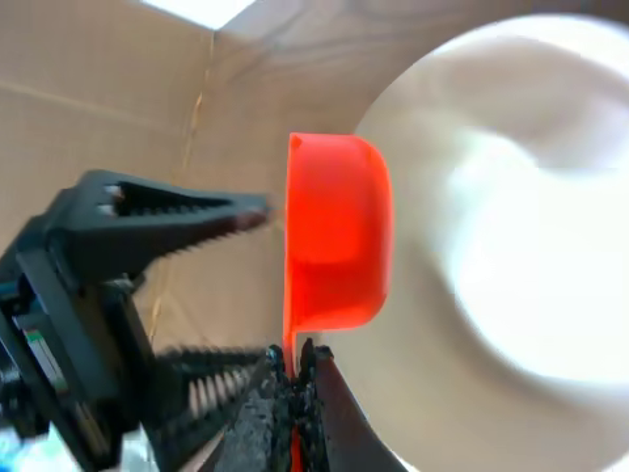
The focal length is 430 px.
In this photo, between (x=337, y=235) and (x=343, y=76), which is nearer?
(x=337, y=235)

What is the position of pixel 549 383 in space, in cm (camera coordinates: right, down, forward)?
(9.7, 6.1, 18.2)

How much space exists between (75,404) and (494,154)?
0.210 m

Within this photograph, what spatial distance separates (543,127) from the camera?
18.8cm

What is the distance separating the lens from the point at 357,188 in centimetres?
10.3

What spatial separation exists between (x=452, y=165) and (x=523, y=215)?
0.141 ft

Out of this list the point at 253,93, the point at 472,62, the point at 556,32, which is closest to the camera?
the point at 556,32

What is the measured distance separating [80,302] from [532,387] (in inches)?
7.15

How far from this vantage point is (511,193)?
20.8 centimetres

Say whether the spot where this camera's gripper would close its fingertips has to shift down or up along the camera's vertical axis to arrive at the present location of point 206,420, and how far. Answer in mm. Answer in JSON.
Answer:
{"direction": "down", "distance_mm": 50}

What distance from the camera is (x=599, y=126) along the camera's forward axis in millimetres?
167

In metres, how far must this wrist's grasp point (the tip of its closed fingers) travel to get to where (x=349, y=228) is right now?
0.040

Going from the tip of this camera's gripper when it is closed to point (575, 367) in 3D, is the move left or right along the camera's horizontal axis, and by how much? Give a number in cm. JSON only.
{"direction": "right", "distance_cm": 11.0}

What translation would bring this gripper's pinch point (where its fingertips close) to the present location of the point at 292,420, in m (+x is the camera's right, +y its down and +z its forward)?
(0.003, -0.001, -0.019)

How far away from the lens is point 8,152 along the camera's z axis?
2.308ft

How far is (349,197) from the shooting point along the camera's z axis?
10.1 centimetres

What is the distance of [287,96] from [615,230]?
41.7 centimetres

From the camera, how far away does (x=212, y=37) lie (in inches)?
33.28

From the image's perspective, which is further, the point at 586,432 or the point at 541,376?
the point at 541,376

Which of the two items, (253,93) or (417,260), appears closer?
(417,260)

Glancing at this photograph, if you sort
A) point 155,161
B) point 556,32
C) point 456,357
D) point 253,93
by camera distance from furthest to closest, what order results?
point 155,161
point 253,93
point 456,357
point 556,32

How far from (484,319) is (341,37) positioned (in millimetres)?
337

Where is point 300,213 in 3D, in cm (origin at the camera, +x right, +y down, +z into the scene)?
(-0.3, -0.5, 9.8)

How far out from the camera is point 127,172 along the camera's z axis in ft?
2.665

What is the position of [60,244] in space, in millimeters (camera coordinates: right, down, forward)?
(-76, 3, 121)

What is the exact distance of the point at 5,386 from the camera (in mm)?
142

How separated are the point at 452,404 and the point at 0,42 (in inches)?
33.61
